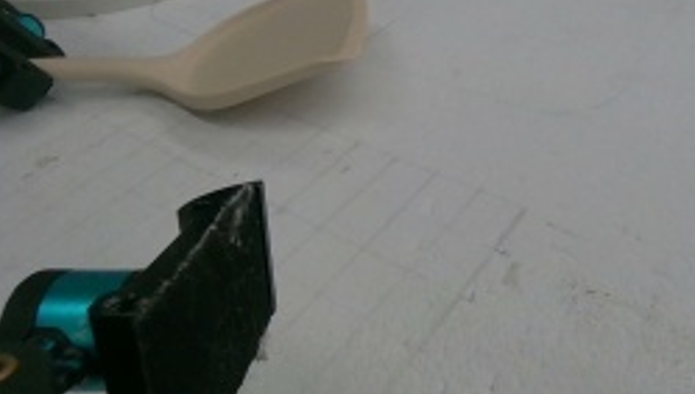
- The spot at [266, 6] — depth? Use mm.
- About 318 millimeters from the camera.
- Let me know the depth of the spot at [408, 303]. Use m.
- It's 0.193 meters away.
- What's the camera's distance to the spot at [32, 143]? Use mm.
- 284 millimeters, roughly.
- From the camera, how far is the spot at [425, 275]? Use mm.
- Depth: 201 millimeters.
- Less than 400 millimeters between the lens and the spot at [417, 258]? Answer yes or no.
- Yes
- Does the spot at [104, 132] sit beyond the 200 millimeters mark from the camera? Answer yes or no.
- Yes
